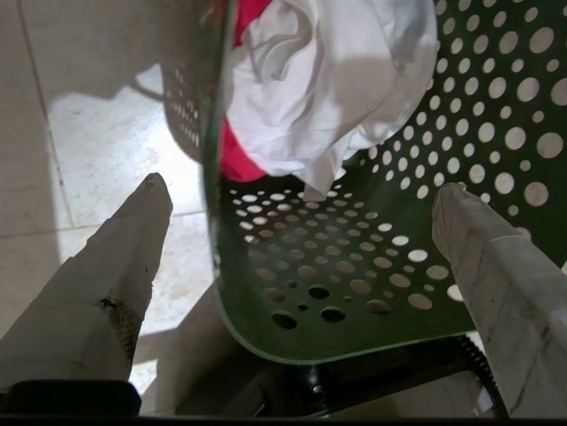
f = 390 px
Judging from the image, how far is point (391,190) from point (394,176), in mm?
17 mm

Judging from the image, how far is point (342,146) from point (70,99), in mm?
320 mm

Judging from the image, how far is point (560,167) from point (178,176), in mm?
412 mm

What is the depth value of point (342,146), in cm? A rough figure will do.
40 cm

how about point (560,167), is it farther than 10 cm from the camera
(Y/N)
Y

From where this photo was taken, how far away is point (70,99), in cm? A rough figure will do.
44 cm

